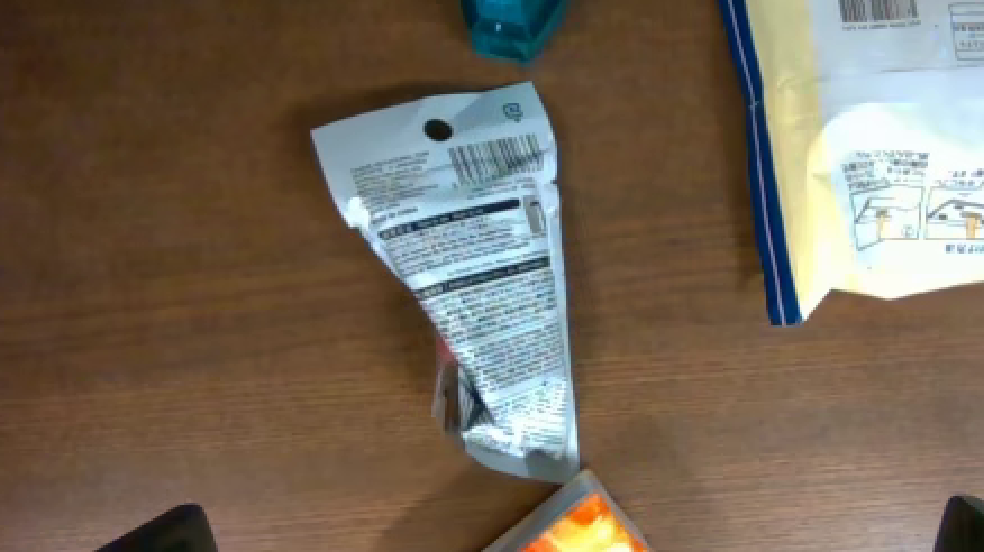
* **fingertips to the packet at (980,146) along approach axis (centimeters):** 17
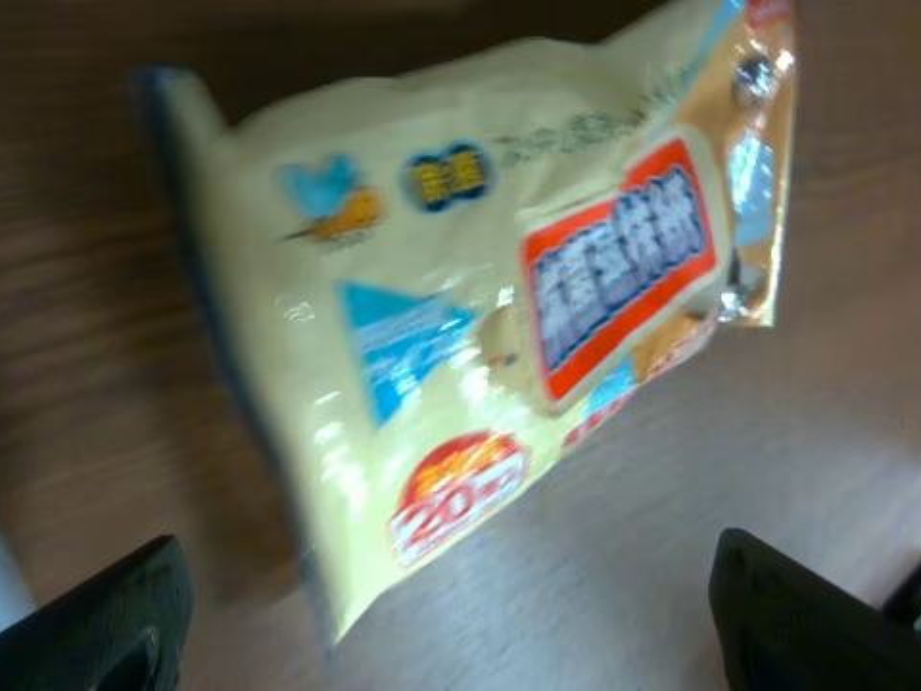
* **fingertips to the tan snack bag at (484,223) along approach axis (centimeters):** 6
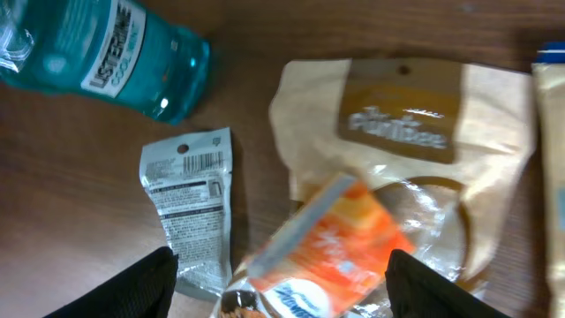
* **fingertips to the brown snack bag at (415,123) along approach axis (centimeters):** 9
